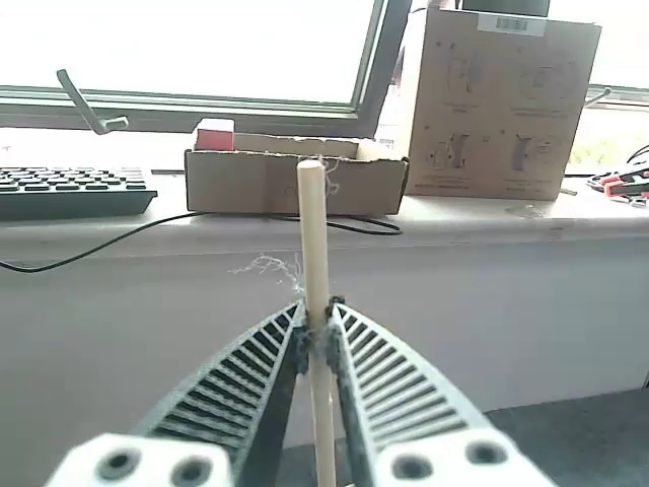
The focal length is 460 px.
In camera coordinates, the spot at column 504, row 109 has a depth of 46.0 cm.
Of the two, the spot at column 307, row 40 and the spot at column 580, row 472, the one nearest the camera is the spot at column 580, row 472.
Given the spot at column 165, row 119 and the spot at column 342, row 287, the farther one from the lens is the spot at column 165, row 119.
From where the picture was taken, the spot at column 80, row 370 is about 42.4 cm away.
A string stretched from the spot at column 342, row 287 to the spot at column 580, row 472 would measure 33.5 cm.
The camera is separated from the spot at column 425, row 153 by 47.5 cm.
